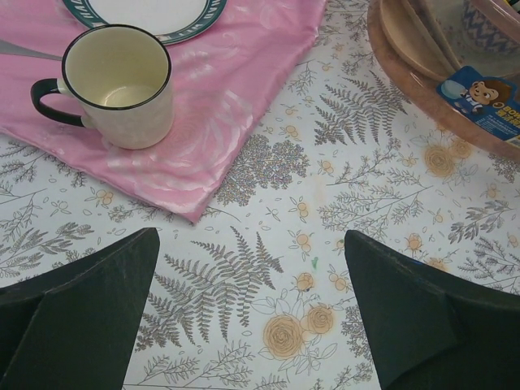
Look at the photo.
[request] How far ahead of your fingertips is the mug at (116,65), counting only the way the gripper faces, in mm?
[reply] 220 millimeters
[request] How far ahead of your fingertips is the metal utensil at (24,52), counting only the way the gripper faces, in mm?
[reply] 269 millimeters
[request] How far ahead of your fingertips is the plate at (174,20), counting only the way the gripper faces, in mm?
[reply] 334 millimeters
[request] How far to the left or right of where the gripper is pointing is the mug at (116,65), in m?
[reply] left: 0.136 meters
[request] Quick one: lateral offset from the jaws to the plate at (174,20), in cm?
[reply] left: 9.8 centimeters
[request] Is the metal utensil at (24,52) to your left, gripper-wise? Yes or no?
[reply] yes
